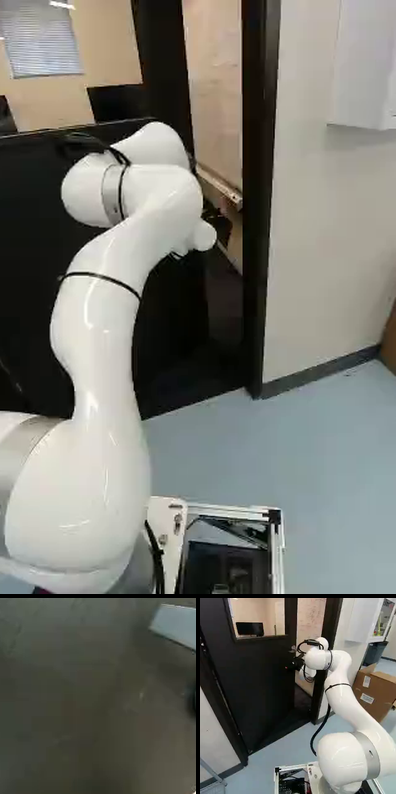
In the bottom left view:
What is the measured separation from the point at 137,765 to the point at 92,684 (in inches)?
3.73

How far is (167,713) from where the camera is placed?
0.209m

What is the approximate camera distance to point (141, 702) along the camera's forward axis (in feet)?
0.637

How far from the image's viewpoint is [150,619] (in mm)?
177

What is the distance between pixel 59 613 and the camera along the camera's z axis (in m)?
0.149

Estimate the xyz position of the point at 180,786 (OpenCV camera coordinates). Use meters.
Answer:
(0.088, 0.097, 0.251)

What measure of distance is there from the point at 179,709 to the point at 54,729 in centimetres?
10.9

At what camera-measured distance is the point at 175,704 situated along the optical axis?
0.209m

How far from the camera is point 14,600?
136 mm

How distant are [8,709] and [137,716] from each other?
0.340ft

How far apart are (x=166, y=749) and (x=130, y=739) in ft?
0.144

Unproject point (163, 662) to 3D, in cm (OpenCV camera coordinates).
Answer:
(4.6, -2.2, 19.2)

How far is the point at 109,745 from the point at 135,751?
1.08 inches

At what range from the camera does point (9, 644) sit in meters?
0.140

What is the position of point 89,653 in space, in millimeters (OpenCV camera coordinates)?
(-6, -27, 164)

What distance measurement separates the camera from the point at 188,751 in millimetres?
237

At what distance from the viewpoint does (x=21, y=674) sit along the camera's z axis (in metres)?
0.148
